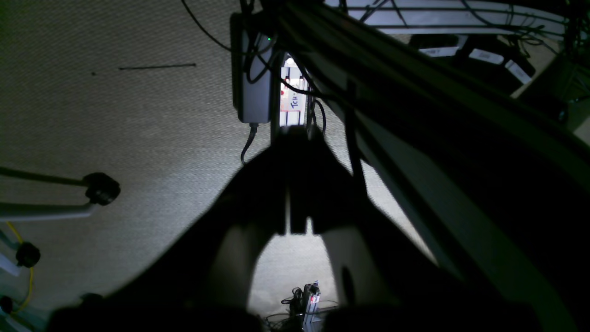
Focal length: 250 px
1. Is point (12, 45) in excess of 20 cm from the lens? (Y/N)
Y.
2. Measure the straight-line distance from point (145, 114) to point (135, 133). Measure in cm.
5.1 cm.
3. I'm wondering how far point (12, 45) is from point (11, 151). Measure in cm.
21.2 cm.
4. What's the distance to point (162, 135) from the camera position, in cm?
52.6 cm.
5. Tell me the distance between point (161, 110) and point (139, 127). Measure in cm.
5.8 cm.
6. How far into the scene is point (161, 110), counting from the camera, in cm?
49.6 cm.
